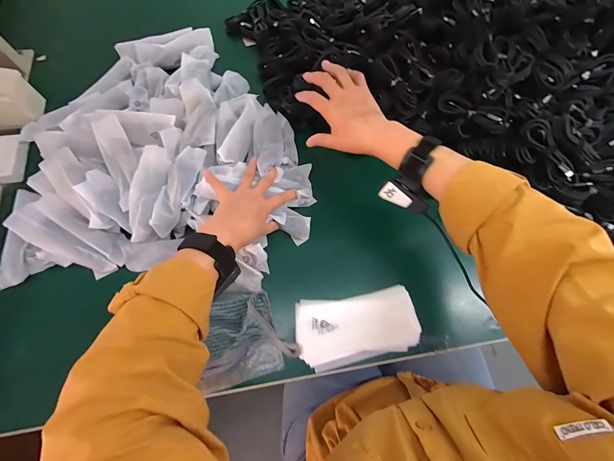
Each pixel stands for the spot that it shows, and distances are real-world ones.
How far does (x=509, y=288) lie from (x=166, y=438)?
0.33m

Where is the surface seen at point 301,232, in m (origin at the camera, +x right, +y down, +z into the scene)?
(-0.009, 0.003, 0.456)

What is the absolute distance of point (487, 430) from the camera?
9.31 inches

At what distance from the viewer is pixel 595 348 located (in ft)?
0.68

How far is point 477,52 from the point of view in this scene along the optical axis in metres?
0.44

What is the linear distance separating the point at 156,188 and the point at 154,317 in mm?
251

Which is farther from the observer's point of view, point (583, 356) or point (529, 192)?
point (529, 192)

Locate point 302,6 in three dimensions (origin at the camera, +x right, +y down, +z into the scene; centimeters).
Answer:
(-1.1, -50.9, 62.6)

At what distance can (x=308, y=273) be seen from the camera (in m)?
0.54

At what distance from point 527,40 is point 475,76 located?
123mm

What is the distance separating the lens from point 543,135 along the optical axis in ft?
1.39

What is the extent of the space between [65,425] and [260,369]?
0.798 feet

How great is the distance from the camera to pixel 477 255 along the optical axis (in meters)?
0.32

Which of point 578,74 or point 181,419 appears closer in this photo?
point 181,419

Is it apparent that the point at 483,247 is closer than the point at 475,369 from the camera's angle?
Yes

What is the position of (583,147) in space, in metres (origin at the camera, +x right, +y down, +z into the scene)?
(0.432, -0.129, 0.430)

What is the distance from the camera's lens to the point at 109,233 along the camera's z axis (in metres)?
0.44

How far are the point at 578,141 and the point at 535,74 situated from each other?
136 millimetres

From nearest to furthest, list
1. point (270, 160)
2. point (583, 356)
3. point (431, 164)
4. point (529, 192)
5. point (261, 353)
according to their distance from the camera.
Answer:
point (583, 356), point (529, 192), point (431, 164), point (261, 353), point (270, 160)

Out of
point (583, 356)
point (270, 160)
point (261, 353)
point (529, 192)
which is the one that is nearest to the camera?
point (583, 356)

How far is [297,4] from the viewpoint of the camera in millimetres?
630

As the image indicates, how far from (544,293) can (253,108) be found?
1.560 ft

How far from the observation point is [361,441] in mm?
256
